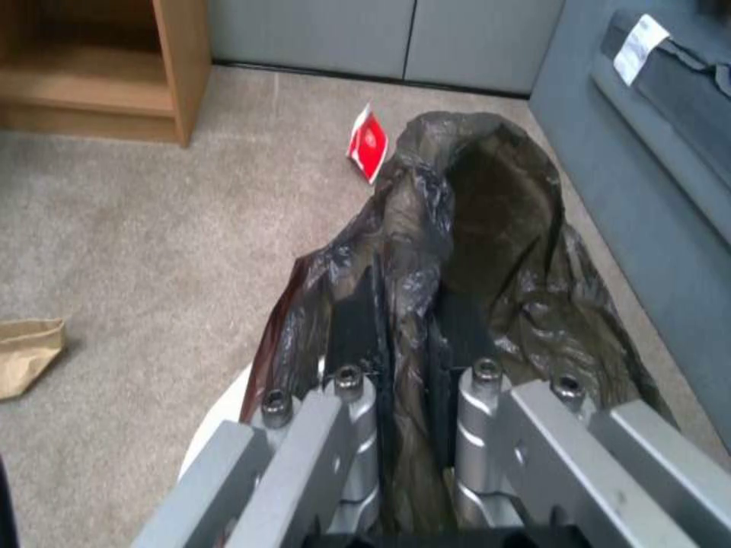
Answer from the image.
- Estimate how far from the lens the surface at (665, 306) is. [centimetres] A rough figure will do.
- 73 centimetres
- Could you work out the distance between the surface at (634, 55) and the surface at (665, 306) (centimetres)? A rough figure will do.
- 39 centimetres
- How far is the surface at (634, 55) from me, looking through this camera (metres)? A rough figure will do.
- 0.78 metres
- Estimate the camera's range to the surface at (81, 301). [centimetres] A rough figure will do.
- 61 centimetres
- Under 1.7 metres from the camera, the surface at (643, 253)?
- yes
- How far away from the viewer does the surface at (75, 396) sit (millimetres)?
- 525 millimetres
